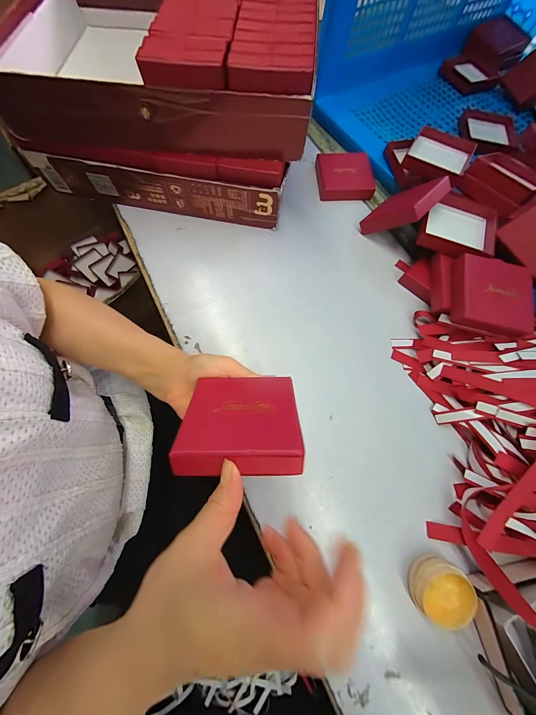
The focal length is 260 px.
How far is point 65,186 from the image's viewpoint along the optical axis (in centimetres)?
40.4

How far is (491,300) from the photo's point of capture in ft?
1.063

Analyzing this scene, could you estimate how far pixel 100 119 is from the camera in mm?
300

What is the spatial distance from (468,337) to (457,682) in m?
0.356

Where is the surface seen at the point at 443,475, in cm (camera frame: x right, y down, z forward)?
(20.8, 13.7, 32.6)

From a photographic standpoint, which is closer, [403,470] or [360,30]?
[403,470]

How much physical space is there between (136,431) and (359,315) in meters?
0.349

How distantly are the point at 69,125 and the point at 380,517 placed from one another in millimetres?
616

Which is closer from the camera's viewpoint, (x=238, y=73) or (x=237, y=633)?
(x=237, y=633)

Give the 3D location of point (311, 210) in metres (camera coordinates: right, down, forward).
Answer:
(0.074, -0.257, 0.432)

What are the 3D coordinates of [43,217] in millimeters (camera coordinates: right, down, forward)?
(-773, -486, 833)

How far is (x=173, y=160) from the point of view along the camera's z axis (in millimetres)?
335

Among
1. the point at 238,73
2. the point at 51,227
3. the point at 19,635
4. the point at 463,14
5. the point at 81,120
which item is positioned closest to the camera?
the point at 19,635

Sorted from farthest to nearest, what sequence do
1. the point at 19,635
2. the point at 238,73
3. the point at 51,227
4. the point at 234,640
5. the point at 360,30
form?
the point at 51,227 > the point at 360,30 > the point at 238,73 > the point at 19,635 > the point at 234,640

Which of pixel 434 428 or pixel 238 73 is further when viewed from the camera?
pixel 434 428

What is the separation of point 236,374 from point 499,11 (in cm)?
94.6

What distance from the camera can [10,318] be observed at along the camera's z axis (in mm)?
204

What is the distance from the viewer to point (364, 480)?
1.084 feet

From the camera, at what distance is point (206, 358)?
259 millimetres

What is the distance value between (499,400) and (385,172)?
40.3 centimetres

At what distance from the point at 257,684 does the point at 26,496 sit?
847 millimetres

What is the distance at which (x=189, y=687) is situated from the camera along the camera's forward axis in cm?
68.9

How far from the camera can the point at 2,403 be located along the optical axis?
0.529 feet
